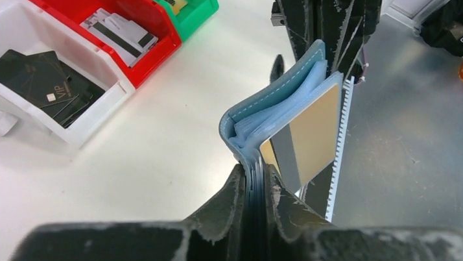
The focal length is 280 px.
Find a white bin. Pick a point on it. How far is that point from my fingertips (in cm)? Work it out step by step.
Where the fingertips would meet: at (256, 170), depth ≈ 14.9 cm
White bin: at (19, 28), depth ≈ 38.9 cm
Ahead = object depth - fingertip depth = 38.9 - 14.9 = 24.0 cm
Right of the fingertips ≈ -33.5 cm
Down from the fingertips ≈ -16.8 cm
Distance = √(ahead² + right² + down²) = √(24.0² + (-33.5)² + (-16.8)²) = 44.5 cm
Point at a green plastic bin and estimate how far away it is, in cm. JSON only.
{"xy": [203, 2], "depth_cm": 51.4}
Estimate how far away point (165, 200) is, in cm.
40.8
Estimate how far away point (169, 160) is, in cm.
43.2
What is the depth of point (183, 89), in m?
0.484
